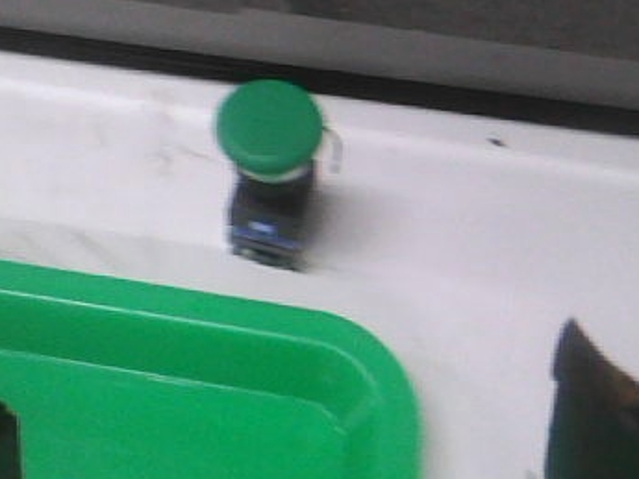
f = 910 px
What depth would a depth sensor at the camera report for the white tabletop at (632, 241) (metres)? 0.376 m
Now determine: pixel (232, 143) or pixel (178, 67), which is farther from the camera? pixel (178, 67)
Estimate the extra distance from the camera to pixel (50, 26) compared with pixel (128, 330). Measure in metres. 0.082 m
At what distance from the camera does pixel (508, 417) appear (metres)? 0.338 m
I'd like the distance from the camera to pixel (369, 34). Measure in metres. 0.372 m
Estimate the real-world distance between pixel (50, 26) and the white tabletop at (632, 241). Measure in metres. 0.265 m
